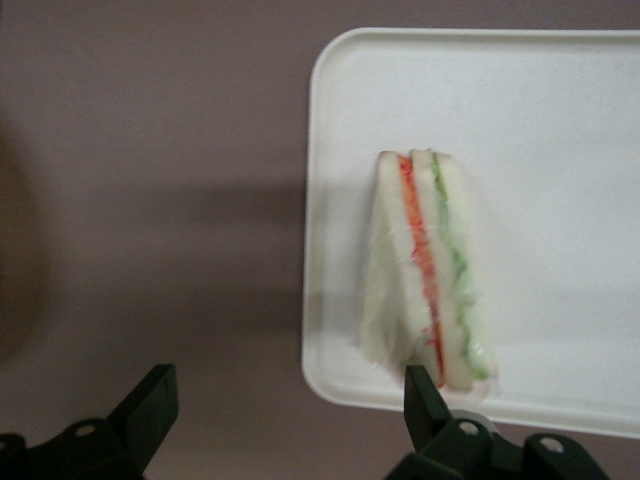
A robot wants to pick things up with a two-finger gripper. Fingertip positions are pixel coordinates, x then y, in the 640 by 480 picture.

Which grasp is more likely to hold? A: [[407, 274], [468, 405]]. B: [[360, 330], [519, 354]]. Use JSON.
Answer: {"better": "B", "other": "slips"}

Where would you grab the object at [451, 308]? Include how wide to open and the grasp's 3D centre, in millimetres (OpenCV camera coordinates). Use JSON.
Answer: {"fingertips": [[370, 377], [508, 328]], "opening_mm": 82, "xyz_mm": [65, 62, 221]}

